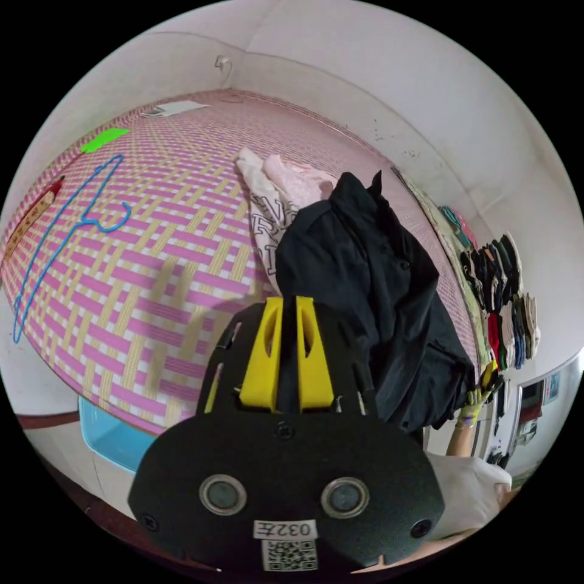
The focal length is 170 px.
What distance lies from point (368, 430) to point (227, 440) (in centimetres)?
4.7

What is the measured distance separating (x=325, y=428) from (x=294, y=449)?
12 mm

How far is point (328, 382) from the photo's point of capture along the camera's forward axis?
67 millimetres

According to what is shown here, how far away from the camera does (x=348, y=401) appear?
0.197 feet

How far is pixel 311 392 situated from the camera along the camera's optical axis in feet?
0.208

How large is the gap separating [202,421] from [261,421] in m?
0.021

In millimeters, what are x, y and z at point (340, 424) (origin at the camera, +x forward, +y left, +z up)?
(47, -16, -42)

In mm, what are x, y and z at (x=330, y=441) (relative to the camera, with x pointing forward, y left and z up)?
(42, -12, -45)

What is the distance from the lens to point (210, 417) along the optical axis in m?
0.047

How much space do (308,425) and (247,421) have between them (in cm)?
2.1

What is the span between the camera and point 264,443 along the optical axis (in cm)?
4.2

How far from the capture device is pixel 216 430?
44 millimetres

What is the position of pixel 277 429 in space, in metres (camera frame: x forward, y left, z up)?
(0.046, 0.005, -0.043)

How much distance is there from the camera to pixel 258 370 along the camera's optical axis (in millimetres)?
71

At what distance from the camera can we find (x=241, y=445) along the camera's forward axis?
0.041 m

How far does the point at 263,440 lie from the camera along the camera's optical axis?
0.043m
